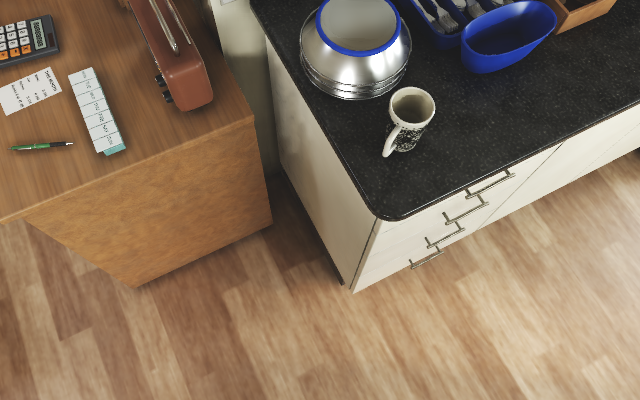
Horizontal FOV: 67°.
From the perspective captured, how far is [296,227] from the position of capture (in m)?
1.80

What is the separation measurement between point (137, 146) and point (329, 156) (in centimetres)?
42.7

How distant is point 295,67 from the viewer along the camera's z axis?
97.8 cm

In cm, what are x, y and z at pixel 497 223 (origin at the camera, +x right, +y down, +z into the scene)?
(67.5, 8.9, 182.2)

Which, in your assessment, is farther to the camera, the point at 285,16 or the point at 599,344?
the point at 599,344

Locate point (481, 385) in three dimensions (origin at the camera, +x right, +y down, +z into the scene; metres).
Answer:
(0.538, 0.618, 1.598)

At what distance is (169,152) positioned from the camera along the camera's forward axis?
1.06m

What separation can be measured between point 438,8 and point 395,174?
39.8 cm

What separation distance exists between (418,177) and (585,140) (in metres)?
0.60

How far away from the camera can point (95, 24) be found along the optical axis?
46.68 inches

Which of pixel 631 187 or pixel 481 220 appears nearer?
pixel 481 220

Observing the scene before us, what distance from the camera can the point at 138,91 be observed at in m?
1.11

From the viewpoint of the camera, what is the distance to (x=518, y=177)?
48.05 inches

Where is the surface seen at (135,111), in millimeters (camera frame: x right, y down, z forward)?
(-420, -202, 1092)

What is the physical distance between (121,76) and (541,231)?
1.53m

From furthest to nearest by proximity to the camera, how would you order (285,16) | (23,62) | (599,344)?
1. (599,344)
2. (23,62)
3. (285,16)

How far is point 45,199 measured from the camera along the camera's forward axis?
3.296 ft

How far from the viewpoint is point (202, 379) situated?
1.58 meters

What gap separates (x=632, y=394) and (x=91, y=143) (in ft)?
5.94

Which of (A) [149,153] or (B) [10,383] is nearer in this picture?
(A) [149,153]

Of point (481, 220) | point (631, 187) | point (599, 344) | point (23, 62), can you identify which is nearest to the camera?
point (23, 62)

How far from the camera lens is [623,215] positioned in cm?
184.7

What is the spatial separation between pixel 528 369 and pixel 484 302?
0.836 feet
